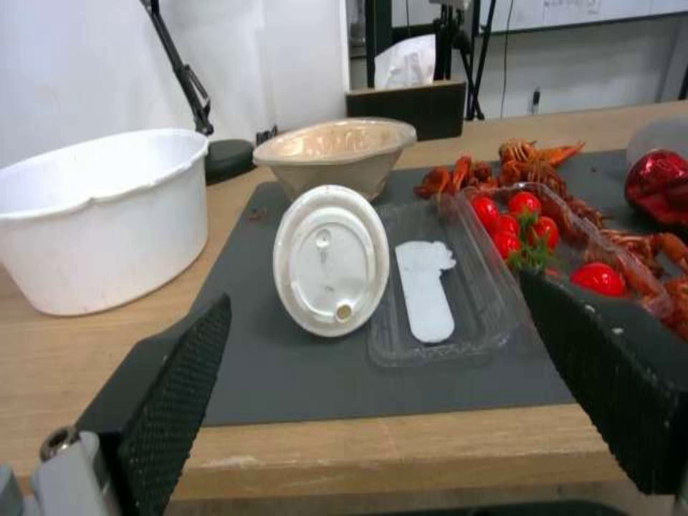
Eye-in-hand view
(1) How long would a straight line from the surface at <567, 374> to the surface at <148, 155> be? (in centimetres)
Solution: Around 51.9 cm.
(2) Going by depth from the camera, is the surface at <307, 312> the nearer one relative to the surface at <148, 155>?
Solution: yes
(3) Looking at this photo, what's the depth of the surface at <185, 373>? (in centimetres)
Solution: I'd say 8.9 cm.
(4) which one is more distant the surface at <362, 493> or the surface at <535, 171>
Solution: I think the surface at <535, 171>.
(5) Find which of the surface at <567, 374> and the surface at <562, 31> lies farther from the camera.
Solution: Looks like the surface at <562, 31>.
